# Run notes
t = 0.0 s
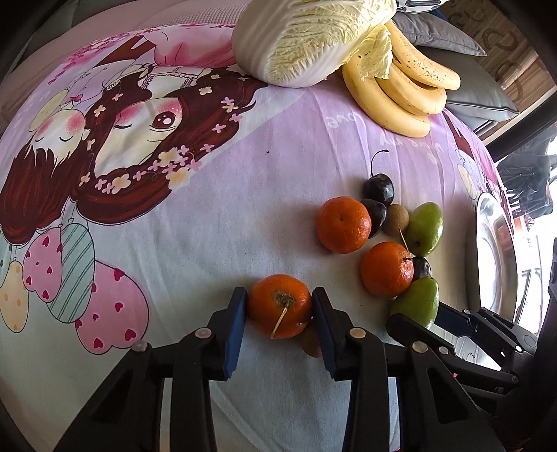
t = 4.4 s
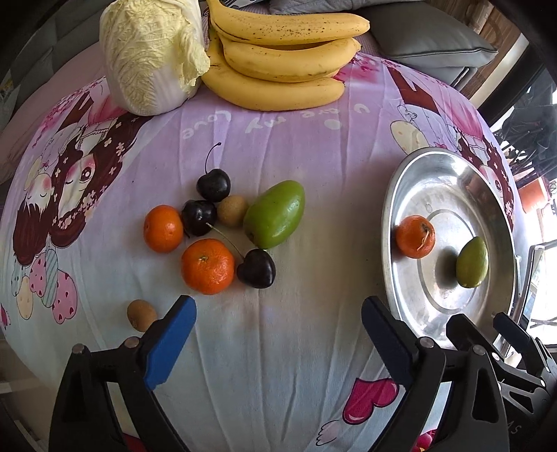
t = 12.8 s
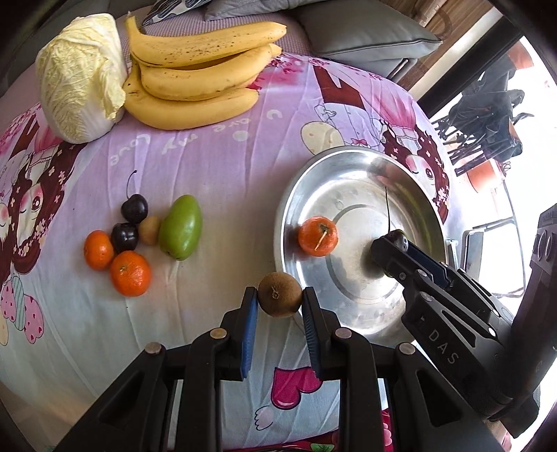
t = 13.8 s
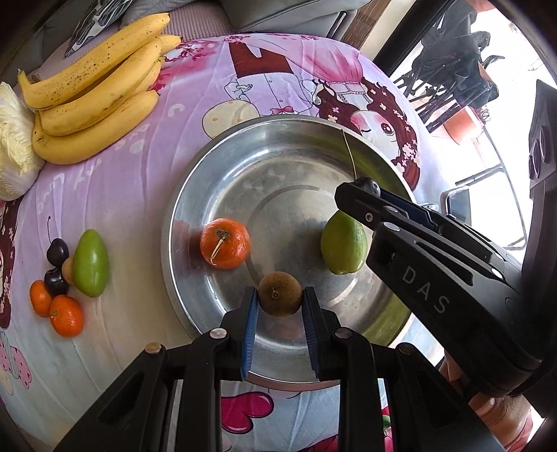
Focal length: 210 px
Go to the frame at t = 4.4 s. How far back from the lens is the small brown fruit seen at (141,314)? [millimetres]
Roughly 133 millimetres.

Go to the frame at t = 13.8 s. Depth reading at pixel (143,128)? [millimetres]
Roughly 176 millimetres.

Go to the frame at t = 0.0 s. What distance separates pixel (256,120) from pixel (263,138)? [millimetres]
Roughly 22 millimetres.

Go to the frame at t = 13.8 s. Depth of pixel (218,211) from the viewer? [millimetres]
Roughly 174 millimetres.

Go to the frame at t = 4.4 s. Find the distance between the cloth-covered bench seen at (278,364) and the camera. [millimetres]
Roughly 144 millimetres.

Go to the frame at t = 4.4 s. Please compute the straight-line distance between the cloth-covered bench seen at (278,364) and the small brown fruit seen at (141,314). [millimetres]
Roughly 114 millimetres.

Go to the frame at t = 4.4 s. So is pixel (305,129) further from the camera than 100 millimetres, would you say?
Yes.

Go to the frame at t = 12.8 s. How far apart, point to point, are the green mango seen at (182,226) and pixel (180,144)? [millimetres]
Roughly 111 millimetres.

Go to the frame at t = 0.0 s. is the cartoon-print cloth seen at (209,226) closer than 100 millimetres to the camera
No.

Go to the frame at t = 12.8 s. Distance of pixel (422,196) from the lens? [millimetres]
Roughly 234 millimetres.

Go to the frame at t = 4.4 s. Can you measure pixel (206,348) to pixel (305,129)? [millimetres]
Roughly 223 millimetres.

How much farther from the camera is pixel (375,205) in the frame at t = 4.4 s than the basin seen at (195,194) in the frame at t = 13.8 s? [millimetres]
25 millimetres.

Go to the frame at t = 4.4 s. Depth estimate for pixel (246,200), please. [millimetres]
Roughly 166 millimetres.

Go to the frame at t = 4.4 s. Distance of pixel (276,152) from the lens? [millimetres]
Roughly 189 millimetres.

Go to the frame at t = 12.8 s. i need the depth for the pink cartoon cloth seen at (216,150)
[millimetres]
Roughly 210 millimetres.

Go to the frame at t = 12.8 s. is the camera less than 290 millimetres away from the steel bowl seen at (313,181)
Yes.

